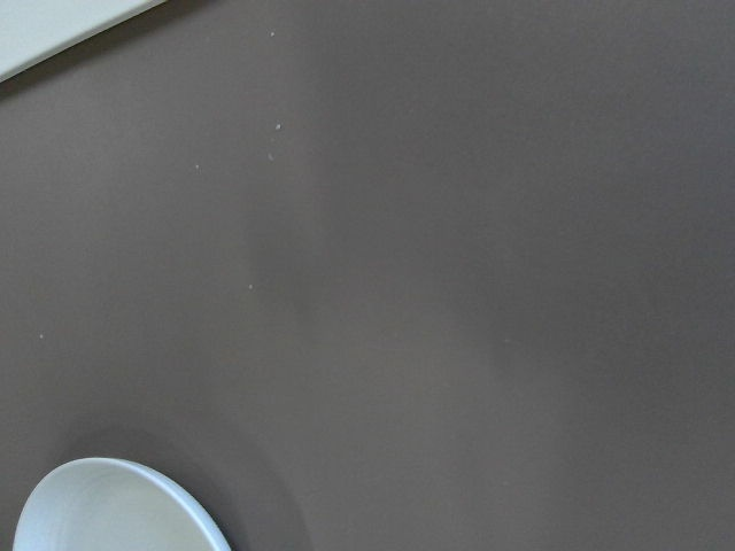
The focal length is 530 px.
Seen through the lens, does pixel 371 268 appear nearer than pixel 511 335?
No

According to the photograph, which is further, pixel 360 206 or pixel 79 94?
pixel 79 94

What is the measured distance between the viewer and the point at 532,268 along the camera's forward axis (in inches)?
9.67

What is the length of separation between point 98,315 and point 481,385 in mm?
261

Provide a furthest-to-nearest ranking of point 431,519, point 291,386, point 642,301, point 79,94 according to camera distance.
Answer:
point 79,94
point 291,386
point 431,519
point 642,301

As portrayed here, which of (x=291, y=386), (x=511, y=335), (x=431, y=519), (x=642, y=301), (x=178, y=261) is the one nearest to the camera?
(x=642, y=301)

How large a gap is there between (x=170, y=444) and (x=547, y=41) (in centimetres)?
31.4

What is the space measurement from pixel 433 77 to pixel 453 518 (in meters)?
0.220

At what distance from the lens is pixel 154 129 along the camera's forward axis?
33.3 centimetres

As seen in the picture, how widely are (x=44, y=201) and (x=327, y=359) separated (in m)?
0.246

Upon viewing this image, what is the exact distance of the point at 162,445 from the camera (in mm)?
341

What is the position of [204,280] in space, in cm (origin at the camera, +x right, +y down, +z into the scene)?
(-10.0, 0.4, 32.3)

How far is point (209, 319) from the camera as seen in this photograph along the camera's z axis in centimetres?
32.2

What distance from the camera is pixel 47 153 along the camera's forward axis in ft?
1.223

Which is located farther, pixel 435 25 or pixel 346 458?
pixel 346 458

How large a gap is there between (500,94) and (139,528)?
13.53 inches

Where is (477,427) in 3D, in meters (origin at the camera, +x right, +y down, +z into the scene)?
(0.053, 0.075, 0.259)

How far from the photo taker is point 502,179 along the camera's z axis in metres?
0.249

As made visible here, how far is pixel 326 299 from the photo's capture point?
0.290 m

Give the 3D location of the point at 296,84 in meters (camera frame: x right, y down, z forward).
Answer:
(-0.040, -0.104, 0.292)

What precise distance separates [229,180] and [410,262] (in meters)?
0.122

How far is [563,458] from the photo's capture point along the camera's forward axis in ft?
0.800

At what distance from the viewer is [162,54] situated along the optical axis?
0.328 meters
